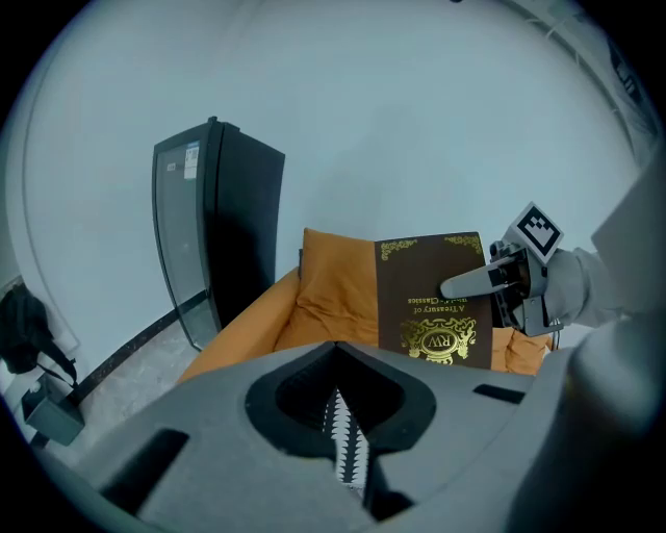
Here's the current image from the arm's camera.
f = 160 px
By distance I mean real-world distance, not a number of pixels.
<question>Measure pixel (x=293, y=328) to pixel (x=408, y=188), straight line.</question>
<answer>667mm</answer>
<question>Measure pixel (x=344, y=350) to pixel (x=393, y=224), straight line.</question>
<answer>613mm</answer>
<question>Measure pixel (x=288, y=259) to pixel (x=264, y=310), straight line.</question>
<answer>386mm</answer>
<question>i need the depth for pixel (x=393, y=224)</question>
<answer>610mm</answer>
<question>Can you tell how far pixel (x=202, y=359) is from the camera?</question>
<answer>247mm</answer>
<question>distance camera pixel (x=293, y=328)</question>
<answer>492mm</answer>
